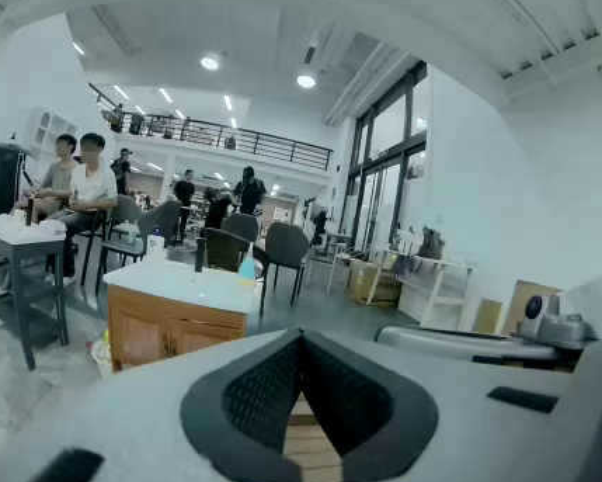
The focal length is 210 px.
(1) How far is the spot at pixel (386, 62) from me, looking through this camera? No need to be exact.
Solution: 3.6m.
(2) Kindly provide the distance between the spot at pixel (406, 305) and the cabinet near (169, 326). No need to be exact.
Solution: 2.5m.
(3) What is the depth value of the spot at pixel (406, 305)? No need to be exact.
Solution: 2.4m.
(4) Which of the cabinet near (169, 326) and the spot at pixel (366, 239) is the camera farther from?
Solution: The spot at pixel (366, 239).
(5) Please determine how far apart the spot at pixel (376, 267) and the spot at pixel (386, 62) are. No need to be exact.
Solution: 4.5m.
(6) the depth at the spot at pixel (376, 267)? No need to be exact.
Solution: 2.6m.
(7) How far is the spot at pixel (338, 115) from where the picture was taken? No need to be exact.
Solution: 5.8m.
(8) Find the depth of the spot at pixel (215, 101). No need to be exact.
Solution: 5.3m.
